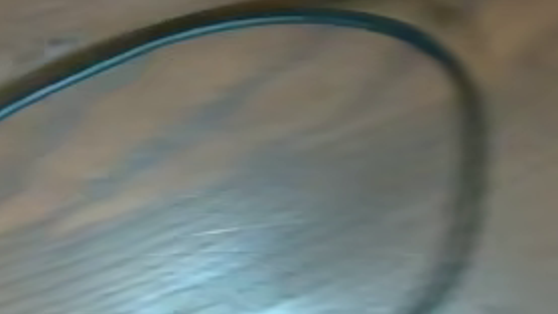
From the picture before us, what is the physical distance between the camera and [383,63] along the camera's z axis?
0.181 metres

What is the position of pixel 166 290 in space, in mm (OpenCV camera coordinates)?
(-34, 41, 200)

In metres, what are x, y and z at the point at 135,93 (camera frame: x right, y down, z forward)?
(-0.041, -0.018, 0.188)

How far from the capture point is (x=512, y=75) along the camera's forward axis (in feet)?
0.587

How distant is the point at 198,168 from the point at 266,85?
0.103ft

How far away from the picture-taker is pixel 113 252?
0.651 feet

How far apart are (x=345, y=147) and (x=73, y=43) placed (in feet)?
0.271

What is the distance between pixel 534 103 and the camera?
0.180 m

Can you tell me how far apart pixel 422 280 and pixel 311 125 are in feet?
0.187

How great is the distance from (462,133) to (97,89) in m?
0.104

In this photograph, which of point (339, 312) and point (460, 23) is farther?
point (339, 312)

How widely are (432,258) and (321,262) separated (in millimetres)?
33

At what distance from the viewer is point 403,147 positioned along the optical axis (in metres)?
0.185

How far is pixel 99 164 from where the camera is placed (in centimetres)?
19.3

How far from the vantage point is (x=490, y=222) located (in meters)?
0.188

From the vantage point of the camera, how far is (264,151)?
0.189 metres

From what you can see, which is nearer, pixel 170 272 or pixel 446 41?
pixel 446 41

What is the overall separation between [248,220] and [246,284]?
20 millimetres

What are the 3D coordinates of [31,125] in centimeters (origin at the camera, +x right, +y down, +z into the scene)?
(-7.2, -0.9, 19.2)

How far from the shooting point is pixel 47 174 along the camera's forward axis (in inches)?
7.68
